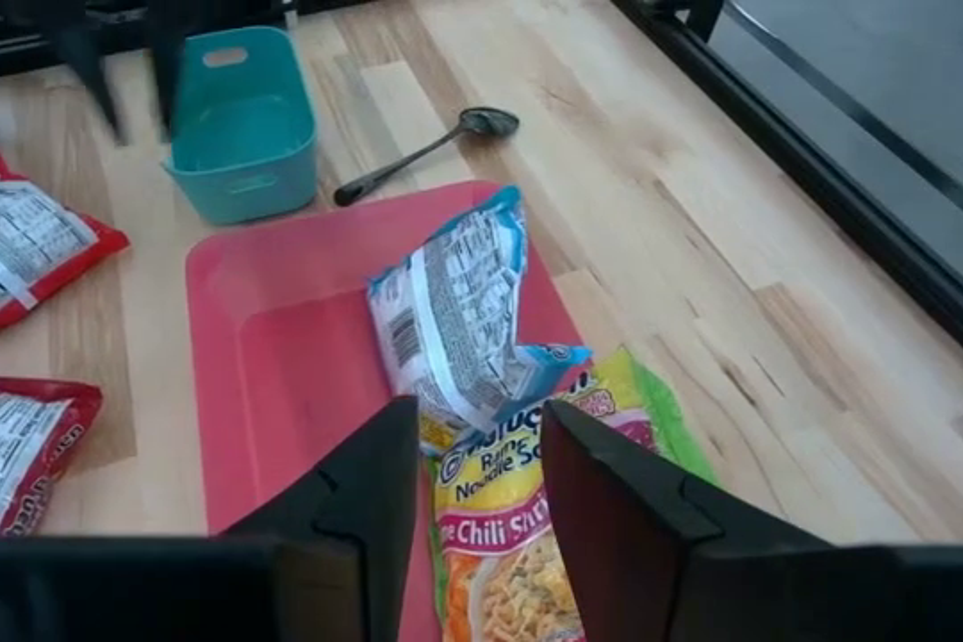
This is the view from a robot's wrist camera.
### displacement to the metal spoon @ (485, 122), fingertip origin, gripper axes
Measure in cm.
Right 3.6 centimeters, up 4.4 centimeters and forward 39.7 centimeters.

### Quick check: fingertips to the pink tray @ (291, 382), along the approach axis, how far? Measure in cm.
Around 21.8 centimeters.

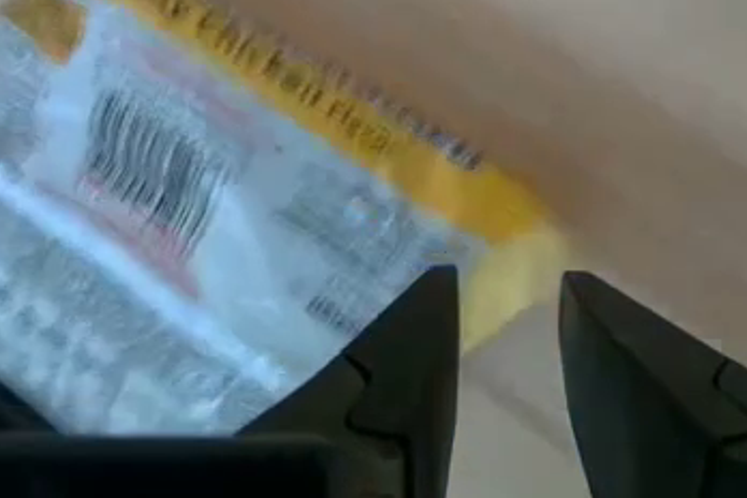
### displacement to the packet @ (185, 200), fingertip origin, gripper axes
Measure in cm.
Left 6.1 centimeters, up 0.4 centimeters and forward 3.0 centimeters.

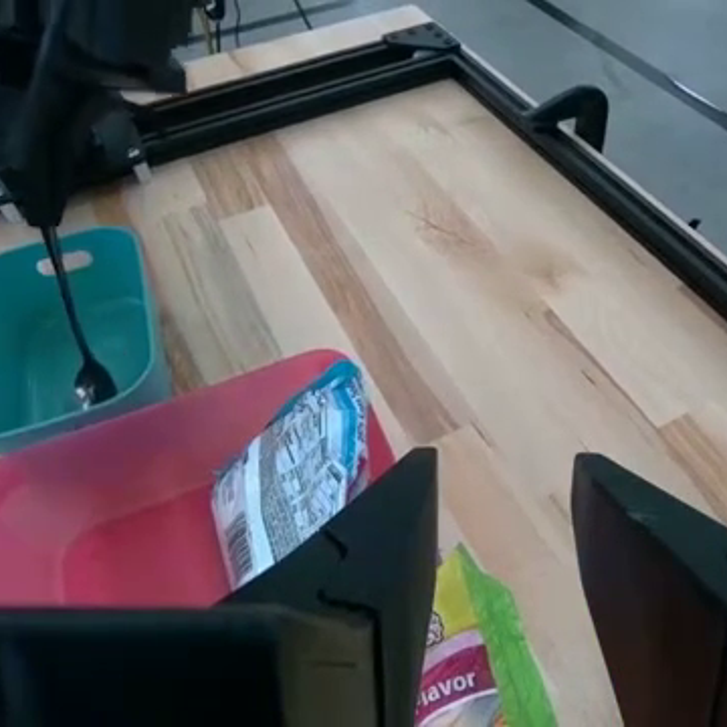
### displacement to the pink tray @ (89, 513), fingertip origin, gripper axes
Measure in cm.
Left 20.2 centimeters, down 14.1 centimeters and forward 20.5 centimeters.

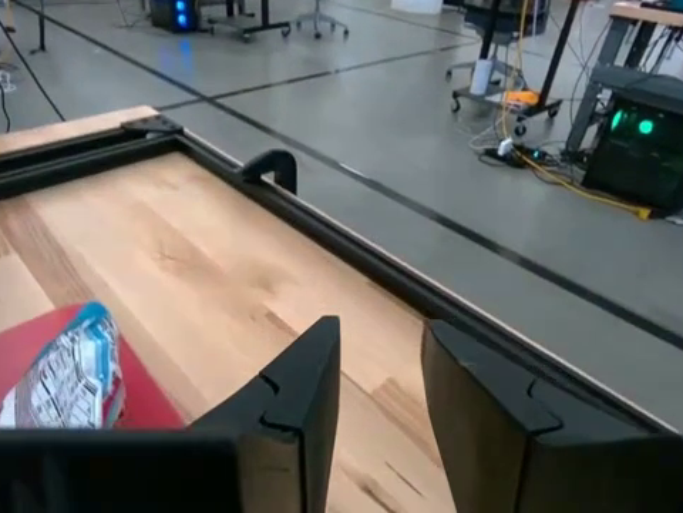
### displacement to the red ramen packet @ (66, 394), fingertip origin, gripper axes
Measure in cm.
Left 14.2 centimeters, down 8.3 centimeters and forward 8.8 centimeters.

